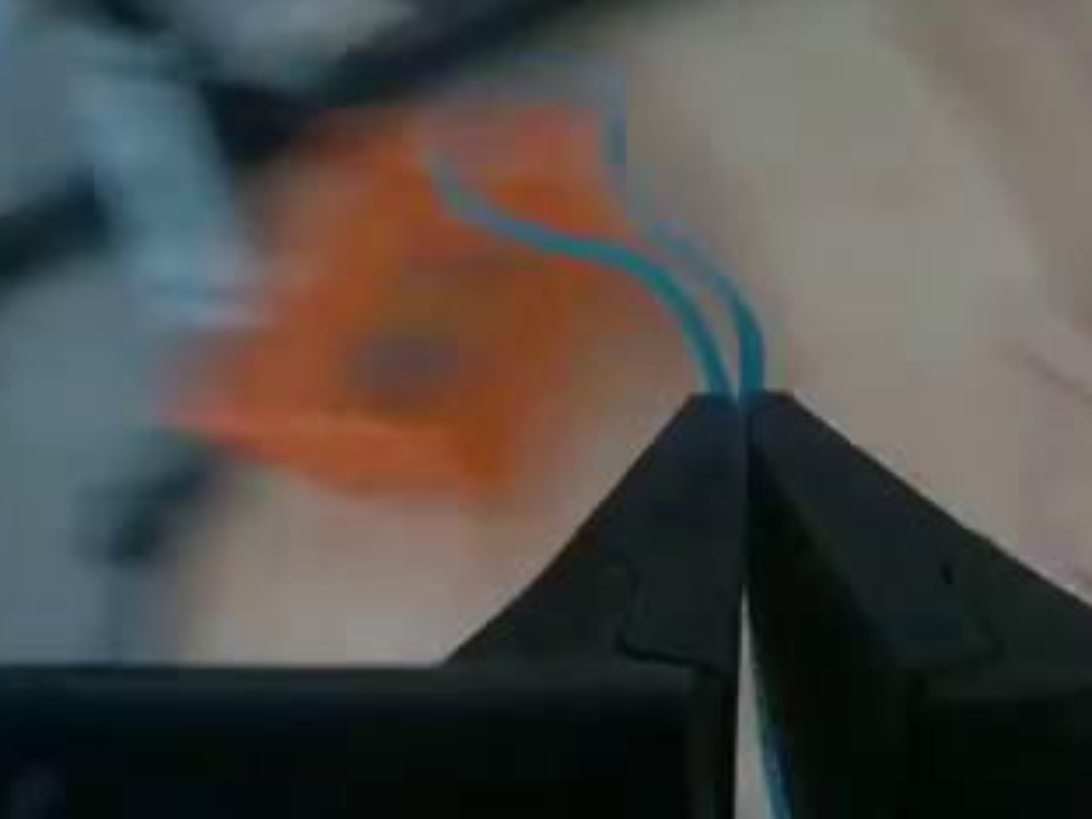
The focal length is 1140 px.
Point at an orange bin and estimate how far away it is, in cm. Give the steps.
Pixel: (397, 267)
Edge pixels: (333, 486), (518, 109)
Apparent span = sqrt((518 - 333)**2 + (486 - 109)**2) = 420 px
Actual span ~ 15.9 cm
Distance = focal length * actual span / apparent span = 1140 * 15.9 / 420 = 43.2 cm
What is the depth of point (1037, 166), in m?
0.38
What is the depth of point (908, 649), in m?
0.06
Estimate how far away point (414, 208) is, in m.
0.46
